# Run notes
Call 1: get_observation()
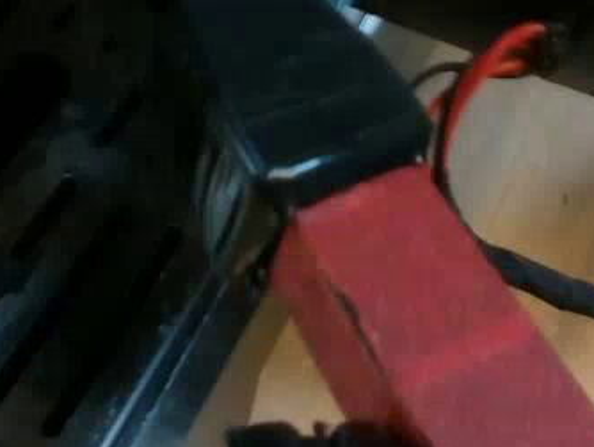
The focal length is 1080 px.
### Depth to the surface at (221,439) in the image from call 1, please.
About 0.284 m

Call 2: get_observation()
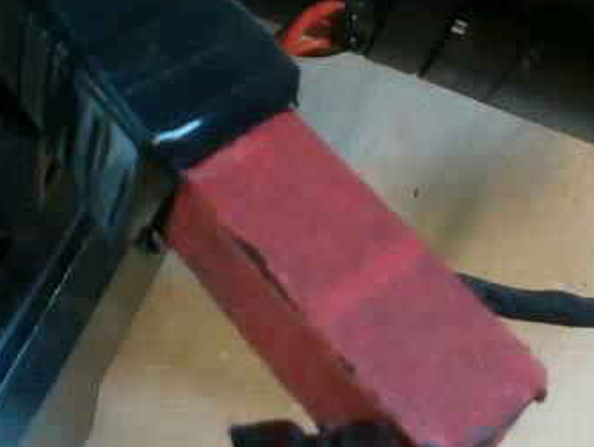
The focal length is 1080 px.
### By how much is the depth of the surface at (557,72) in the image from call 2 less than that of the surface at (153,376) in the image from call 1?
0.059 m

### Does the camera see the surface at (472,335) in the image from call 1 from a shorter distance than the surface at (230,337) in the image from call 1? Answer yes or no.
Yes

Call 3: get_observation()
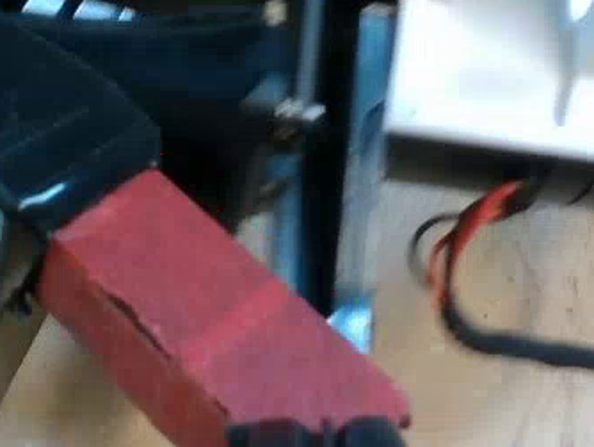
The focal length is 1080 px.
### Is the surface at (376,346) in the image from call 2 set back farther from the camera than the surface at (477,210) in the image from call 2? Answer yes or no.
No

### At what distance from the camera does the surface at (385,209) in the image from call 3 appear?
About 0.416 m

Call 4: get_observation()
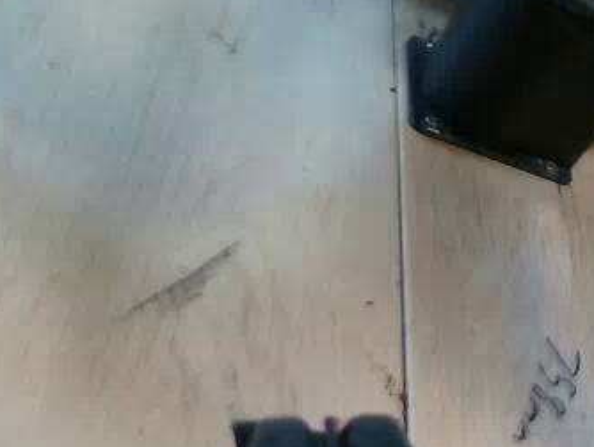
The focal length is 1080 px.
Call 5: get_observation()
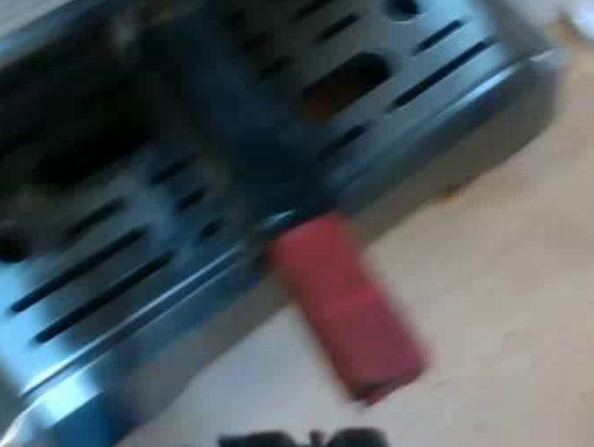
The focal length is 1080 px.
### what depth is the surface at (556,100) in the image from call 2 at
About 0.201 m

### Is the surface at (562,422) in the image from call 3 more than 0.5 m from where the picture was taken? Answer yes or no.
No

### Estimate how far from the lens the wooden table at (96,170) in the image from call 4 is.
About 0.441 m

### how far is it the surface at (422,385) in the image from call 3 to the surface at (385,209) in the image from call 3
About 0.078 m

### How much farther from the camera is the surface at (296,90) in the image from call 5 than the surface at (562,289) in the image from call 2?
0.097 m

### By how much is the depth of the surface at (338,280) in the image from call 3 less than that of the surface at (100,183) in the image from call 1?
0.077 m

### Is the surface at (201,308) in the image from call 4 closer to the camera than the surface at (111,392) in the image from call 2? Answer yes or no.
No

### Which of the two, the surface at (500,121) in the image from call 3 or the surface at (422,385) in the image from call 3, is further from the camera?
The surface at (422,385) in the image from call 3

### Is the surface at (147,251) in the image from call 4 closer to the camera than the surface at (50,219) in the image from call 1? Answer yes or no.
No

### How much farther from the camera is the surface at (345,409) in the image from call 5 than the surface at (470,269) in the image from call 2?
0.084 m

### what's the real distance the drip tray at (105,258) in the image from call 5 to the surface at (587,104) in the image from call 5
About 0.279 m

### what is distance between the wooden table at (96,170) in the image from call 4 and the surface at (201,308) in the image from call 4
About 0.077 m

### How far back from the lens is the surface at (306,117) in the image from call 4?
About 0.522 m

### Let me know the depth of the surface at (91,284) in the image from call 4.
About 0.399 m

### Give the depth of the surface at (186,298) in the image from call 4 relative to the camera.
About 0.413 m

